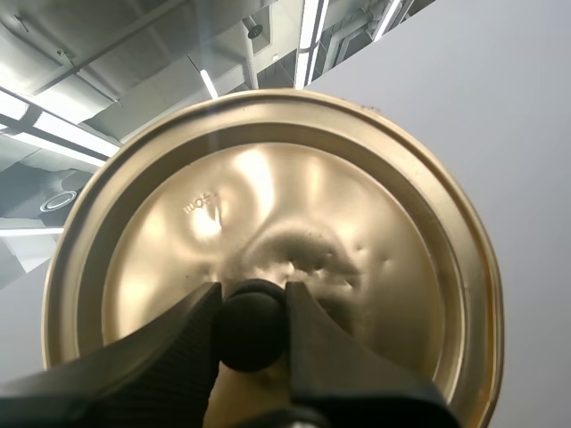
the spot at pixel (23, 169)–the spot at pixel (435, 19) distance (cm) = 208.0
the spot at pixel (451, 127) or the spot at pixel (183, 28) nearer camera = spot at pixel (451, 127)
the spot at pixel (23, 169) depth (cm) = 180.5
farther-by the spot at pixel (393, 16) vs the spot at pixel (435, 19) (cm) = 138.0
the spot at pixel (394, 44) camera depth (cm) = 49.7
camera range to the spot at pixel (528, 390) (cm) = 39.4
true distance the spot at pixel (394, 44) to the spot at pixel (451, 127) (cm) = 15.0
